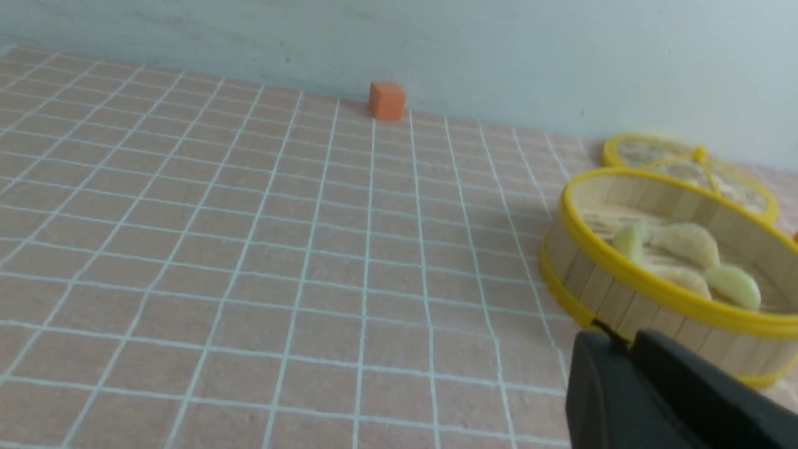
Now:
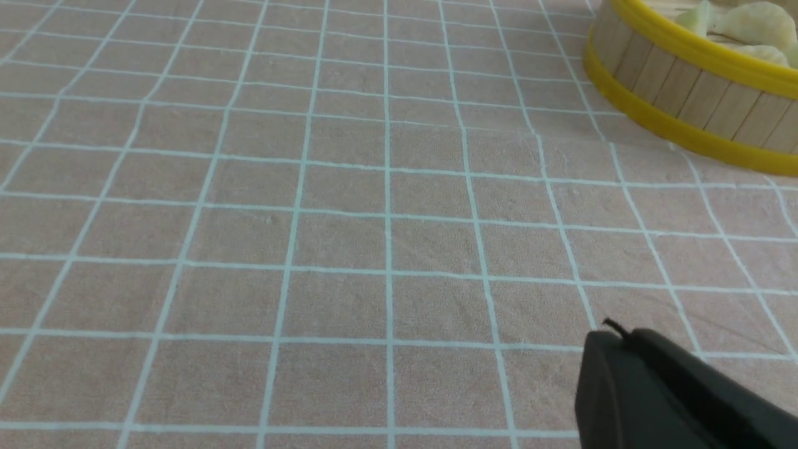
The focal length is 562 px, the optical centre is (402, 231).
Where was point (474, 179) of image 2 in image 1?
[437, 381]
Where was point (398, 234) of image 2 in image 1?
[365, 436]
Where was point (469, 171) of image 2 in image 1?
[433, 371]
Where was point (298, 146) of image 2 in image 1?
[282, 339]
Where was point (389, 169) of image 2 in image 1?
[362, 367]
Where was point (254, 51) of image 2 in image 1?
[252, 240]
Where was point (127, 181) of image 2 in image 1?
[124, 371]
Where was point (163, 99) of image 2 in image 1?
[165, 288]
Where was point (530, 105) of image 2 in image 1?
[491, 305]
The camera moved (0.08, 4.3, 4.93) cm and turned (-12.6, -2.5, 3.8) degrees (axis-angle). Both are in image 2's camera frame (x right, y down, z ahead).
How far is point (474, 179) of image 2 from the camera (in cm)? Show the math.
Match in image 1: (437, 381)
Lens distortion: small
With the camera's turn undone = (437, 381) rotated by (12.6, 2.5, -3.8) degrees = (466, 251)
Disparity in y = 251 - 179 = 72 px
Pixels from centre = 251 - 231 = 20 px
Depth = (focal length * move down - pixels from centre * move ahead) / disparity = (562 * 4.3 - 20 * 4.93) / 72 = (2416.6 - 98.6) / 72 = 2318 / 72 = 32.2 cm
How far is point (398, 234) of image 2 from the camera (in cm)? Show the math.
Match in image 1: (365, 436)
Lens distortion: small
With the camera's turn undone = (365, 436) rotated by (12.6, 2.5, -3.8) degrees = (400, 305)
Disparity in y = 305 - 234 = 71 px
Pixels from centre = 305 - 231 = 74 px
Depth = (focal length * move down - pixels from centre * move ahead) / disparity = (562 * 4.3 - 74 * 4.93) / 71 = (2416.6 - 364.82) / 71 = 2051.78 / 71 = 28.9 cm
